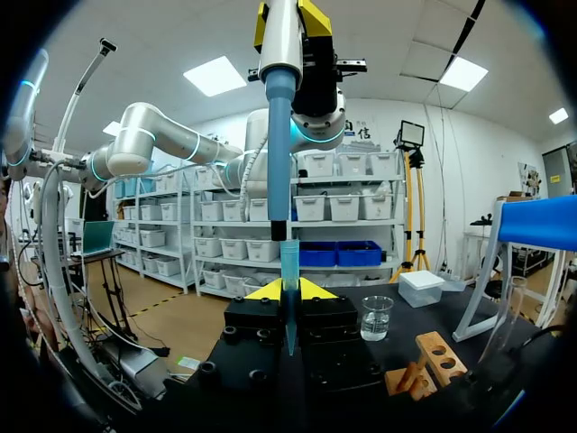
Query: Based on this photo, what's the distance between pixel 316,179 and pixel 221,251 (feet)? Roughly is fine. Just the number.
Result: 5
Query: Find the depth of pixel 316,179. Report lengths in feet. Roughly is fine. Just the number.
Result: 6
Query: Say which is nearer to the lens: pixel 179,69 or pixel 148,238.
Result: pixel 179,69
